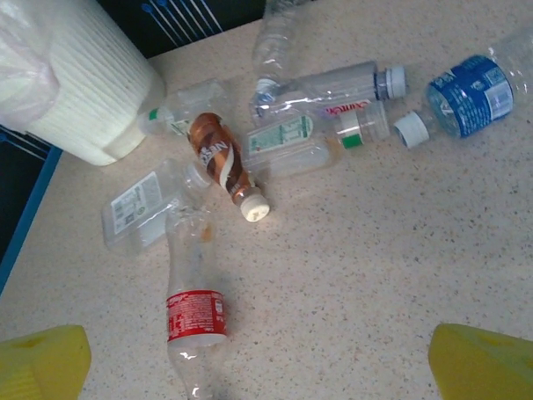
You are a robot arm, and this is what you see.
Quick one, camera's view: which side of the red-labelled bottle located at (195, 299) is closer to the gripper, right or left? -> right
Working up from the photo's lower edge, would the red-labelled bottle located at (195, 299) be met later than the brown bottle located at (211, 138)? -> no
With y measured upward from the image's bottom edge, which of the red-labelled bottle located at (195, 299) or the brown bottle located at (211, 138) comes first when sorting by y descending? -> the brown bottle
